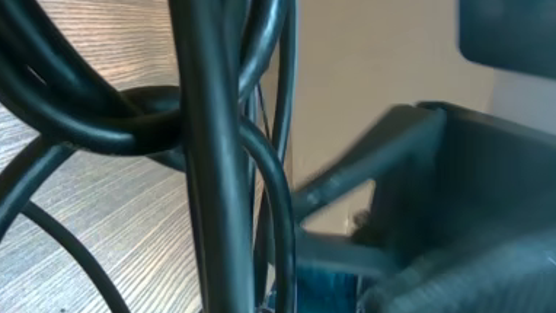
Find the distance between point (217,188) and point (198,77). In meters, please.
0.014 meters
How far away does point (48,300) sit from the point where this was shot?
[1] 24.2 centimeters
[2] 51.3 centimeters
1
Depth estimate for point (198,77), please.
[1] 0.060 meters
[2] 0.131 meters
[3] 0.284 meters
1
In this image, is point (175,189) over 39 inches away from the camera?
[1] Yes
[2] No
2
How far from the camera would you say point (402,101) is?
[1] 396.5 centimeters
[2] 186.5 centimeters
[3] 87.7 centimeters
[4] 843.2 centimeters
3
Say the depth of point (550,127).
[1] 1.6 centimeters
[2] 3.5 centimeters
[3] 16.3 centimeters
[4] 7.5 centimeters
3
